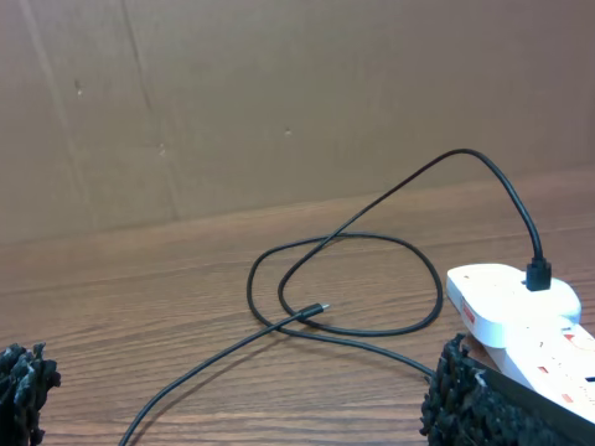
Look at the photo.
- From the wrist camera's view, which side of the connector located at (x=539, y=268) faces away from the gripper: left or right?
- right
- Would panning the wrist camera slightly left bring the connector nearer the image centre?
- no
- If this photo were flipped top-to-bottom, on which side of centre would the white elongated plastic power strip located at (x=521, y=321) be: right or left?
- right
